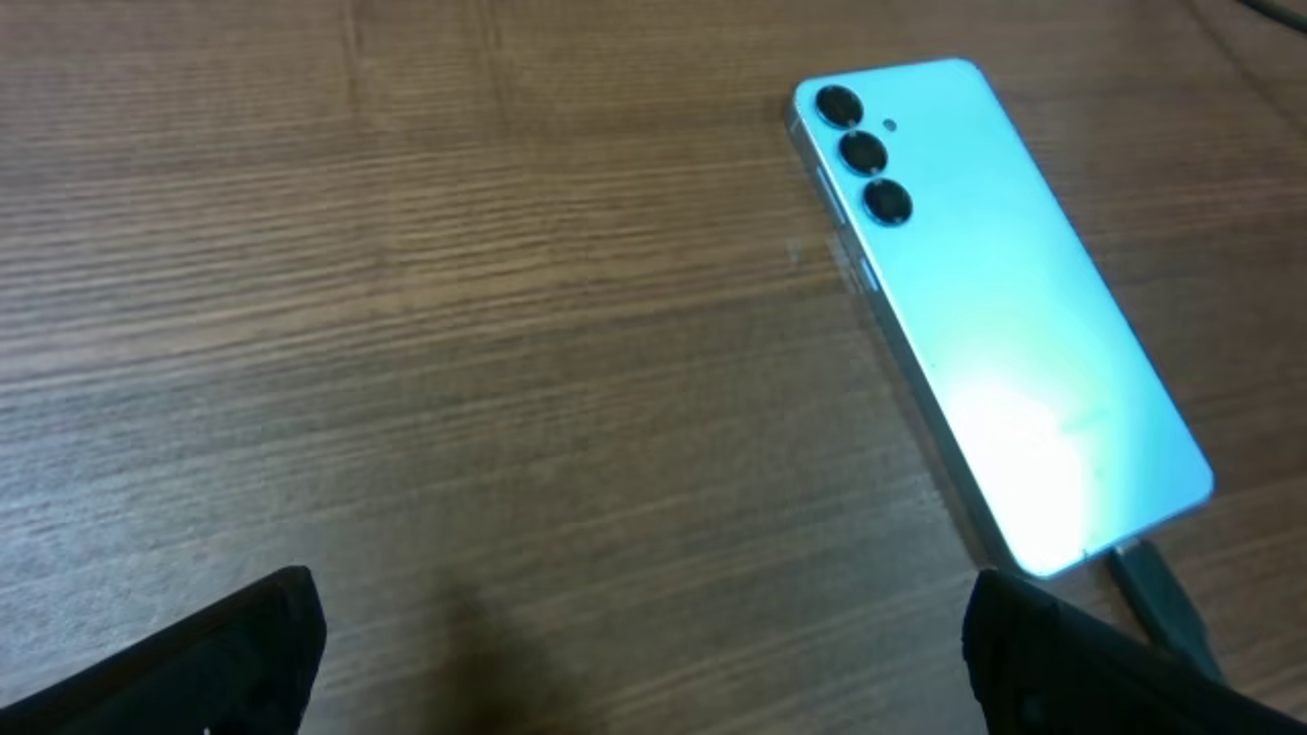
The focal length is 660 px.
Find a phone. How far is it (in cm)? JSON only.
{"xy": [1065, 439], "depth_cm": 17.0}
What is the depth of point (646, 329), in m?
0.161
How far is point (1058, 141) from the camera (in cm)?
21.4
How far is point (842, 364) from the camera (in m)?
0.169
